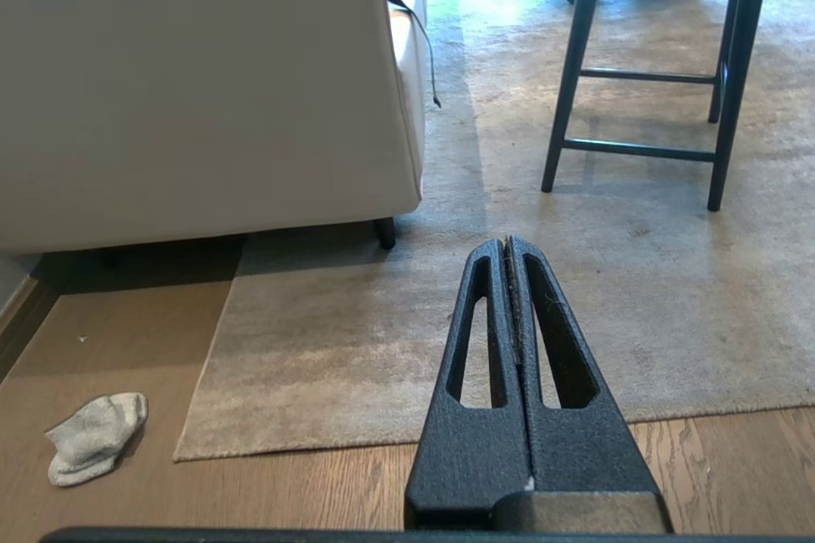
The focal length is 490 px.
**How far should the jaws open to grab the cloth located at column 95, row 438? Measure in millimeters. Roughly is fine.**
110 millimeters.

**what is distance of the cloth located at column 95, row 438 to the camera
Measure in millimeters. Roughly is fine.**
785 millimeters.

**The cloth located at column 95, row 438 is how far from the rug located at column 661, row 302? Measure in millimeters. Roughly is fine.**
1002 millimeters.

